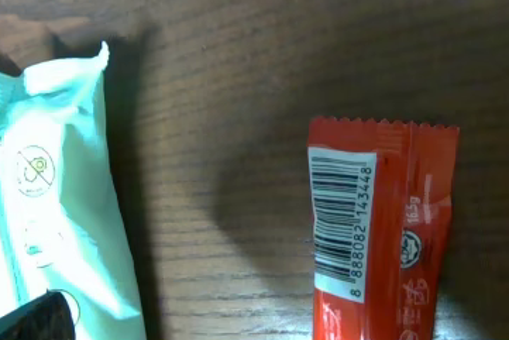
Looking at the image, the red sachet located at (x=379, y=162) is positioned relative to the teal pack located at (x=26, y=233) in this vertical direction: up.
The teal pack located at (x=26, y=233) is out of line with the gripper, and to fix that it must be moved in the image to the right.
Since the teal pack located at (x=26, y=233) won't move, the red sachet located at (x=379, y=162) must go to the left in the image to meet it.
